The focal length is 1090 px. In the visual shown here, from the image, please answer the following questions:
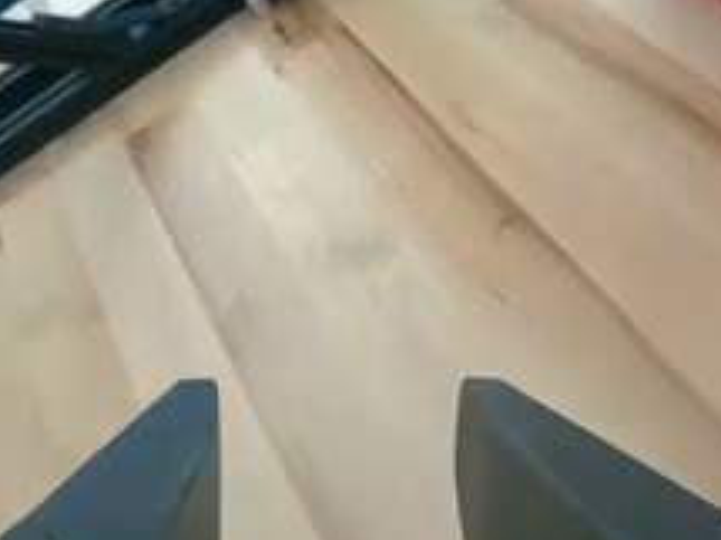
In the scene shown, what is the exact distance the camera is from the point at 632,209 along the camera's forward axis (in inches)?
17.41

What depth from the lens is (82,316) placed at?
537mm

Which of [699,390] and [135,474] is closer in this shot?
[135,474]

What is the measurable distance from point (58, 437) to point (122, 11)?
29.6cm

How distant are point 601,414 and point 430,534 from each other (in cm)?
7.3

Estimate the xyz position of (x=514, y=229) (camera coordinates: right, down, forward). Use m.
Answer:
(0.062, -0.017, 0.460)

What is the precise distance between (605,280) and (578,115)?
9.1 centimetres

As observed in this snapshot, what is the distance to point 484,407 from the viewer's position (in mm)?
102

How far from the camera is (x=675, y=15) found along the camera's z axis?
19.55 inches

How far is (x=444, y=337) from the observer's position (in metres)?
0.441

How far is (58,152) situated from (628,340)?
370mm

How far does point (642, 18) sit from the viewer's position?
19.84 inches

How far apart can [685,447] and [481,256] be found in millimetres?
121

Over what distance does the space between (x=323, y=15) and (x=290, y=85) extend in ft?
0.176

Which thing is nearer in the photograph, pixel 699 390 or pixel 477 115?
pixel 699 390

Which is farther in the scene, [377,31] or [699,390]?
[377,31]

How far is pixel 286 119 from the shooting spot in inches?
22.30

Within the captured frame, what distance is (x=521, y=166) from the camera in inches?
18.86

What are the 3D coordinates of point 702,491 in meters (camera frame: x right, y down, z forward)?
(0.108, 0.070, 0.363)

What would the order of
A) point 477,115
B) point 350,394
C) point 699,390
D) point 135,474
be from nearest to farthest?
point 135,474 < point 699,390 < point 350,394 < point 477,115

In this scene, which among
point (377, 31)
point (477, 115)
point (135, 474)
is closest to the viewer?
point (135, 474)

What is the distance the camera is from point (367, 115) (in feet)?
1.777

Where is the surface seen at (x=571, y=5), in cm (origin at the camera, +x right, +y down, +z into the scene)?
(9.9, -12.7, 52.8)
